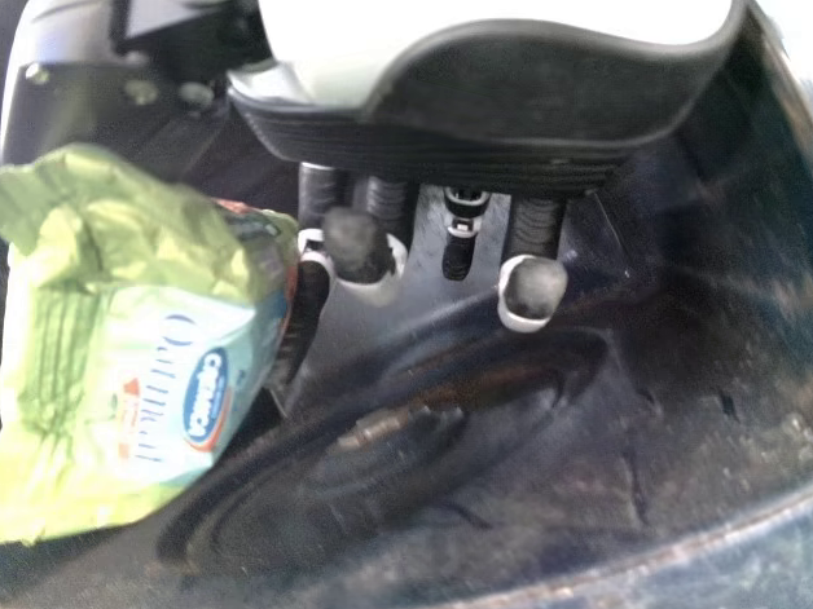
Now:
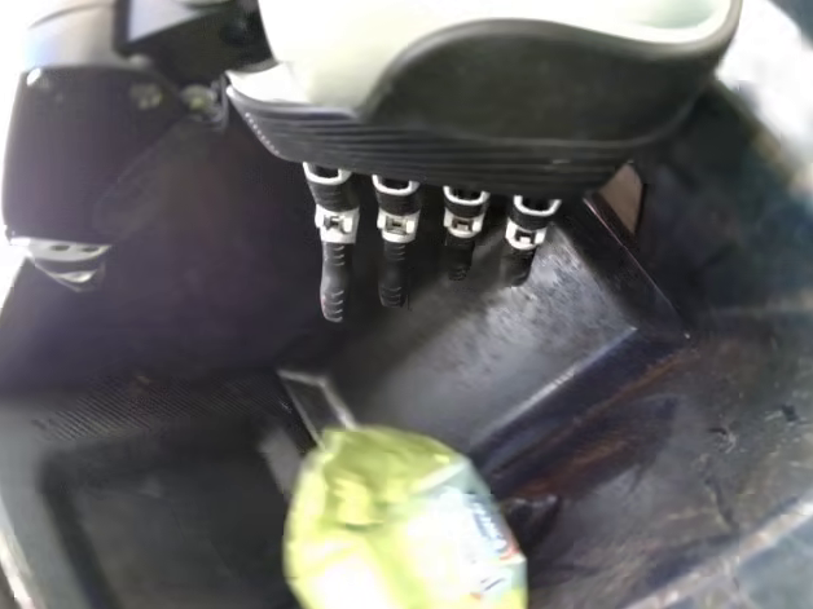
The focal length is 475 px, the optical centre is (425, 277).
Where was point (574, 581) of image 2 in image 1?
[462, 530]
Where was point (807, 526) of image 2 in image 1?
[725, 553]
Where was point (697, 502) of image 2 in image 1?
[610, 476]
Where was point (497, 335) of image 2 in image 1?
[435, 229]
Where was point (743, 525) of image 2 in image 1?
[657, 530]
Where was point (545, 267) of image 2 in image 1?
hidden
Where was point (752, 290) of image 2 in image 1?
[715, 255]
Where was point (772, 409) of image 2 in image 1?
[708, 390]
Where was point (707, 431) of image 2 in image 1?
[632, 390]
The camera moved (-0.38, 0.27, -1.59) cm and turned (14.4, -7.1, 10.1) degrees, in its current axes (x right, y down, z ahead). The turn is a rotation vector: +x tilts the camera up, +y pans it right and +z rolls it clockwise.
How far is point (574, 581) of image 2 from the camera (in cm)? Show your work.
Same point in image 1: (462, 530)
Lens distortion: too large to triangulate
Estimated depth ≈ 8.6 cm
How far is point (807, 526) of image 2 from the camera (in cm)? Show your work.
Same point in image 1: (725, 553)
Lens distortion: too large to triangulate
Estimated depth ≈ 5.0 cm
